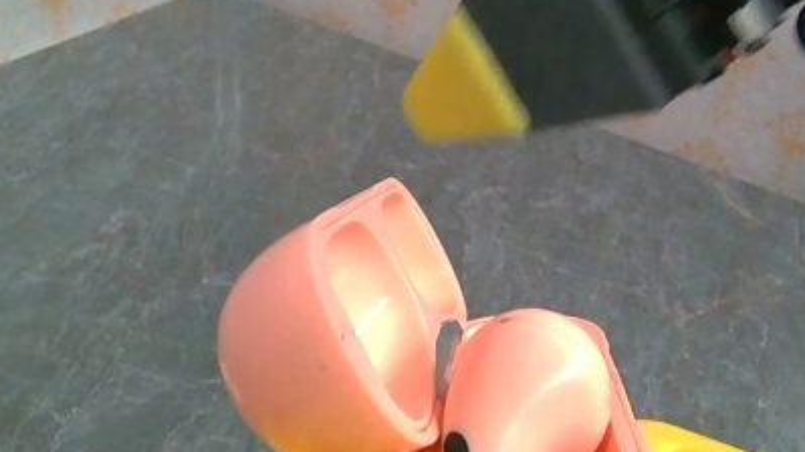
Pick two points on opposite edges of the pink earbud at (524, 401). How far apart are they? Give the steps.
Real size ~ 1.4 cm
Opposite edges: (444, 401), (608, 401)
Size in the image = 608 - 444 = 164 px
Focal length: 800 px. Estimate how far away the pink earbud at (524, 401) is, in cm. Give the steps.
Distance = focal length * real size / size in the image = 800 * 1.4 / 164 = 6.8 cm
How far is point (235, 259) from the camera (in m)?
0.501
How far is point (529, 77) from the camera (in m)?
0.194
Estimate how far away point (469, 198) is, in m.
0.605
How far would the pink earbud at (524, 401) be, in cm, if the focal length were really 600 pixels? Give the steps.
Distance = focal length * real size / size in the image = 600 * 1.4 / 164 = 5.1 cm
